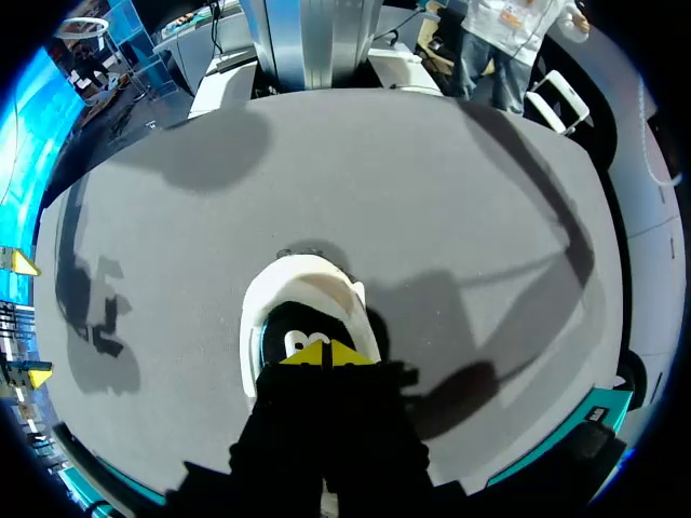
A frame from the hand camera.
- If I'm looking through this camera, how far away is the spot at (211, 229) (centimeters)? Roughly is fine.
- 21 cm.
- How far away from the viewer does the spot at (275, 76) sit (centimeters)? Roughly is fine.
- 51 cm.
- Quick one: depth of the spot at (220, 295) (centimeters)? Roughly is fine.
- 20 cm.
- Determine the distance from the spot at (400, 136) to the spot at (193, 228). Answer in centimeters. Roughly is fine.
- 26 cm.
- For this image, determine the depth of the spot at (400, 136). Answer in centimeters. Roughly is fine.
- 25 cm.
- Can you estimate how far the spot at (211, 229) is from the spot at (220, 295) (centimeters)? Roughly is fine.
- 7 cm.
